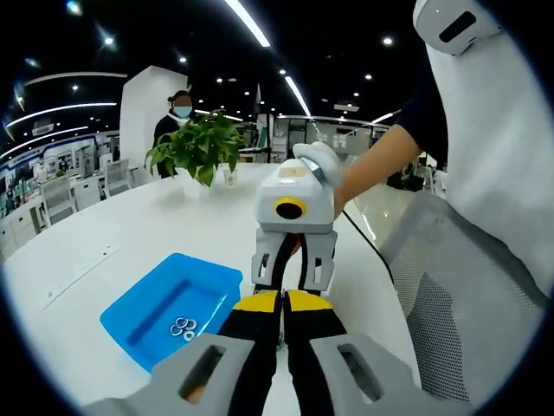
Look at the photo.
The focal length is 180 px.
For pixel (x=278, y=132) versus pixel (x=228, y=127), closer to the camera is pixel (x=228, y=127).
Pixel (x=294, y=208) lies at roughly 15.2 centimetres from the camera.
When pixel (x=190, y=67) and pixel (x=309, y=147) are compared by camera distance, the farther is pixel (x=190, y=67).
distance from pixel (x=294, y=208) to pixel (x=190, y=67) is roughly 416.9 centimetres
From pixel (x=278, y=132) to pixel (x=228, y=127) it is 523.1 centimetres.
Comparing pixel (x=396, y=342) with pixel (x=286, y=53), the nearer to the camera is pixel (x=396, y=342).
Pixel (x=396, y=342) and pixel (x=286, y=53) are 399.7 centimetres apart.
